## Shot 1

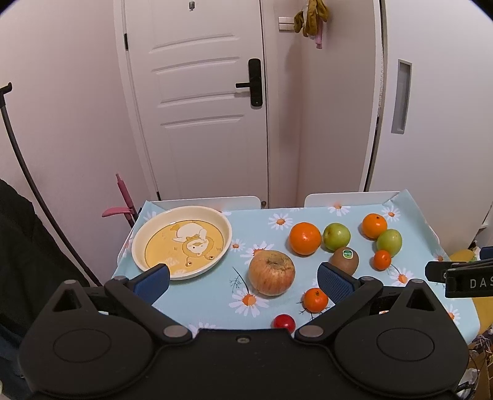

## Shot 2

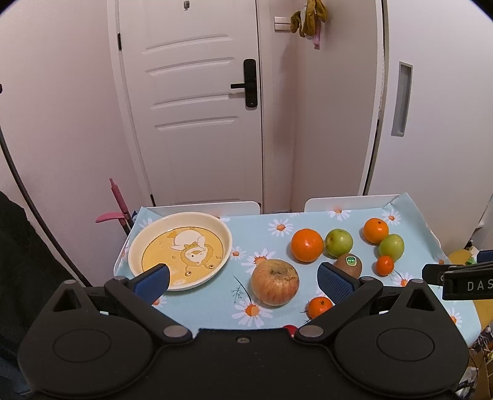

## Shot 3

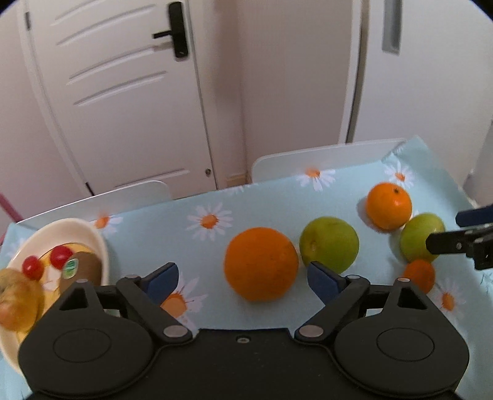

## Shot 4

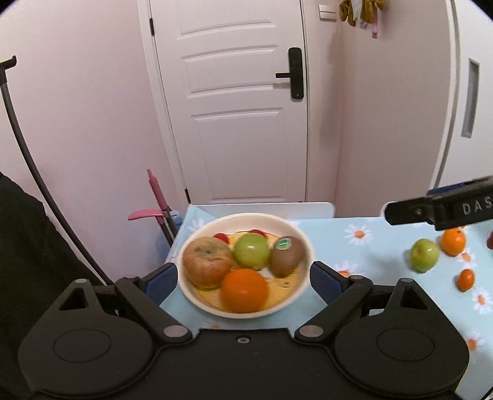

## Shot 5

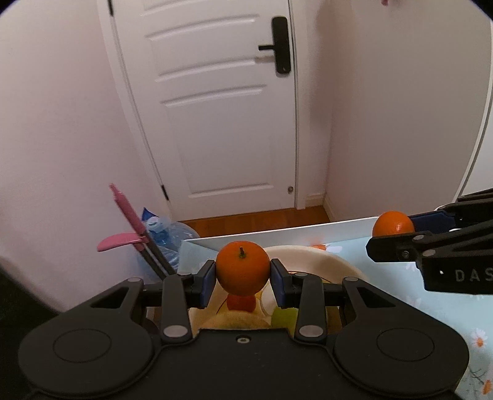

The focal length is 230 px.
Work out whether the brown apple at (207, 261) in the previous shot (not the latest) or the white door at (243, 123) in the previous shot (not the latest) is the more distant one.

the white door

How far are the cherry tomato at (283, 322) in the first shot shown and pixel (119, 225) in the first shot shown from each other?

around 111.9 cm

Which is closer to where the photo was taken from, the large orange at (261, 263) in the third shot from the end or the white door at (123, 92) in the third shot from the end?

the large orange

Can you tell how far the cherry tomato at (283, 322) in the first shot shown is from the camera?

around 28.8 cm

